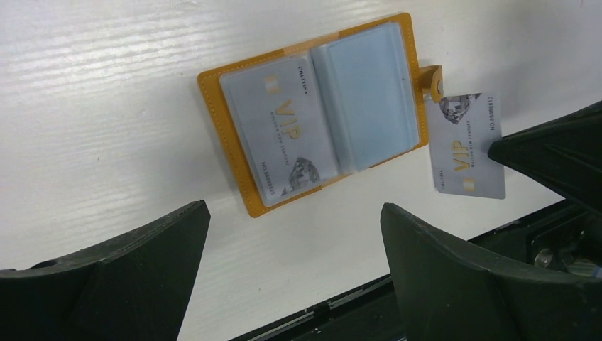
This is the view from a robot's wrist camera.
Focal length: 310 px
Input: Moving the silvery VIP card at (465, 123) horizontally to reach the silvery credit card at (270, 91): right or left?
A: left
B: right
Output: A
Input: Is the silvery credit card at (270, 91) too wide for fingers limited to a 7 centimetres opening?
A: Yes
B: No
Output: B
